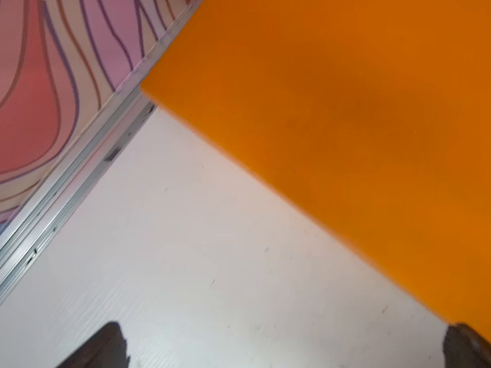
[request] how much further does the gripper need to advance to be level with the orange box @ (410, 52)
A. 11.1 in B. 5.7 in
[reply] B.
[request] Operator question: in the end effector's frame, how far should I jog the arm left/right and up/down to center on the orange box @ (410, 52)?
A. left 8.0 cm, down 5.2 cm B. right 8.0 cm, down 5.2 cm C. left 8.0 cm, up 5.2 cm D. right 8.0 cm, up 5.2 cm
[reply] D.
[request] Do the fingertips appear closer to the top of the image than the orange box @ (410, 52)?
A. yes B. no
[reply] B.
